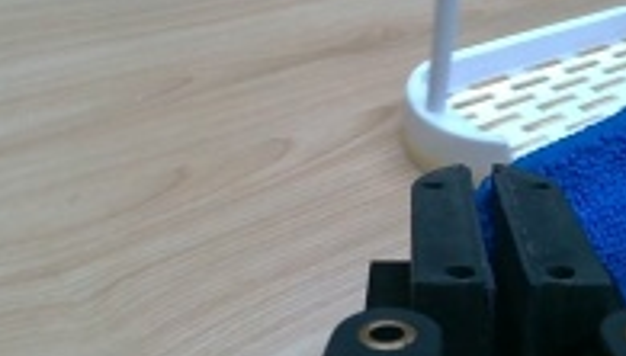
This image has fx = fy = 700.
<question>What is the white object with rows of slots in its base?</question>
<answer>It is a slotted rack or tray with a raised rim and an upright post.</answer>
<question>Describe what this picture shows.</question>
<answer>A black gripper is held over a light wood-grain surface, near a white slotted rack and a fuzzy blue cloth.</answer>
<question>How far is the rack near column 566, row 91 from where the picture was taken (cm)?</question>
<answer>29.3</answer>
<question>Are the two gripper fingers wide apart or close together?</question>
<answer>Close together</answer>
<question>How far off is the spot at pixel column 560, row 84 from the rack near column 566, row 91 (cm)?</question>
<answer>0.5</answer>
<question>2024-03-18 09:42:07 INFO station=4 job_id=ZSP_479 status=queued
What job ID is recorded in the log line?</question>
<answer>ZSP_479</answer>
